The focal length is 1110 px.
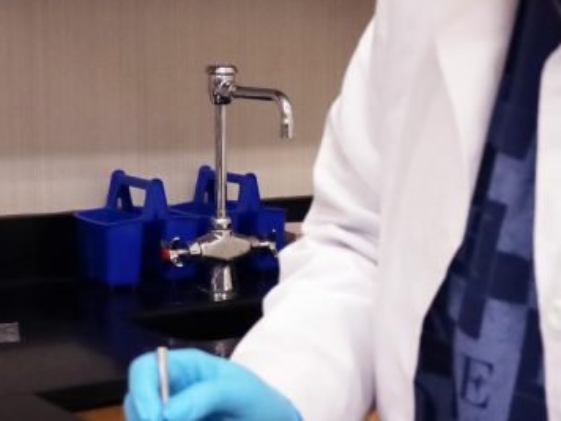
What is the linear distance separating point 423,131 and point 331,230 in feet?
0.73

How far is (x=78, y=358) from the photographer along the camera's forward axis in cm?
170

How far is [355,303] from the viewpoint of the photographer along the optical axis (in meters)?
1.04

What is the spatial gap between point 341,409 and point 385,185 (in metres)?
0.20

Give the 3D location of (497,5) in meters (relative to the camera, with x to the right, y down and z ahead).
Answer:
(0.17, -0.17, 0.88)

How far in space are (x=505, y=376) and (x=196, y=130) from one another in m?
1.54

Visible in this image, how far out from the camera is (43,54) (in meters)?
2.14

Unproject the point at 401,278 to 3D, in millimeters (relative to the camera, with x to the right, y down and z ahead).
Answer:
(98, 55, 906)

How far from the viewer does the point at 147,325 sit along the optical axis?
77.0 inches

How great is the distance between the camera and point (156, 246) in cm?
217

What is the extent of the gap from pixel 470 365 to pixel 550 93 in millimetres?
223

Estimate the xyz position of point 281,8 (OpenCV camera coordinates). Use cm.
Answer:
(0, -42, 235)

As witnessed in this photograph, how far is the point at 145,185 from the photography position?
2.16m

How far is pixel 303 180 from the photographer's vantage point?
246 cm

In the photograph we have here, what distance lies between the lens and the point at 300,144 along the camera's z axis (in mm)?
2450

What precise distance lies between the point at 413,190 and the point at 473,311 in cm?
11

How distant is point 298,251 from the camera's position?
3.70 feet

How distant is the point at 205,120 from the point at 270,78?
165 millimetres
